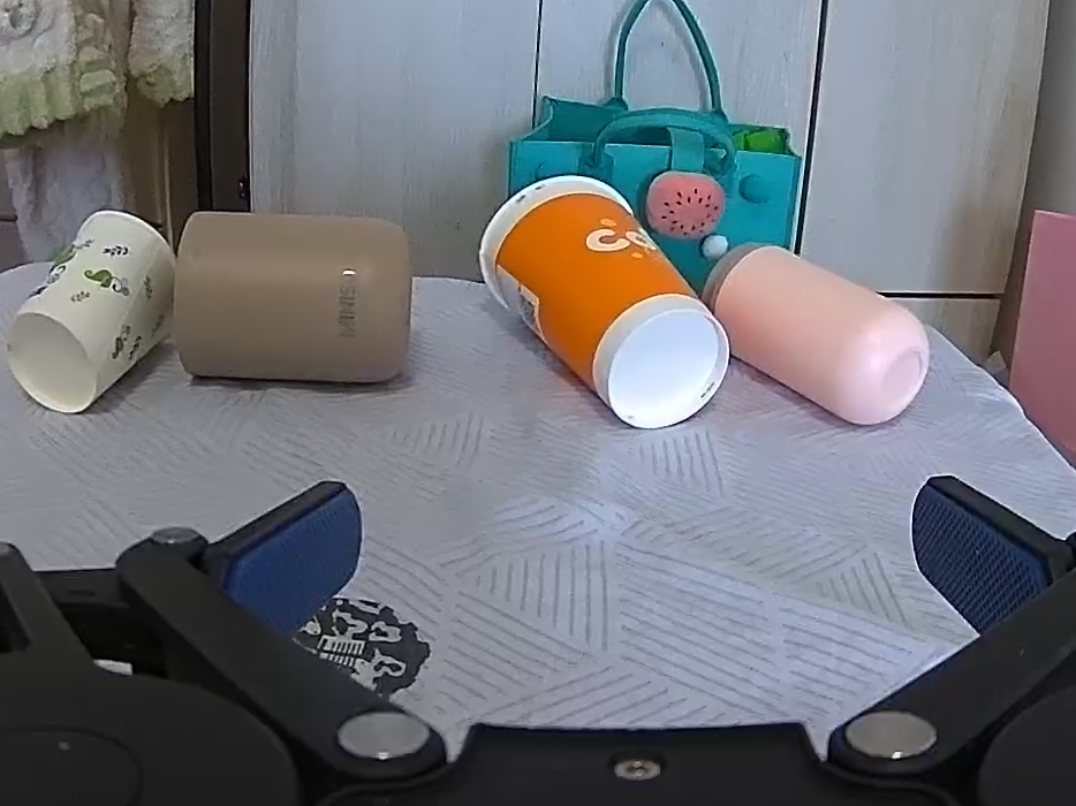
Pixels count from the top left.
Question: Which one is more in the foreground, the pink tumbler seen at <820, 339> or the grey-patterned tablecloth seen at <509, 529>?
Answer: The grey-patterned tablecloth.

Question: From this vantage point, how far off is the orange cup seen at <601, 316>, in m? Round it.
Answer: 0.37 meters.

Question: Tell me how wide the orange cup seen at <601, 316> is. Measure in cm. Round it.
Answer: I'd put it at 7 centimeters.

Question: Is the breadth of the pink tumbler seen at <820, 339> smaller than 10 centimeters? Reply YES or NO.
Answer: YES

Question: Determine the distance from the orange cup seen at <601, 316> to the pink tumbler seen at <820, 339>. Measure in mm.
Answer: Estimated: 102 millimeters.

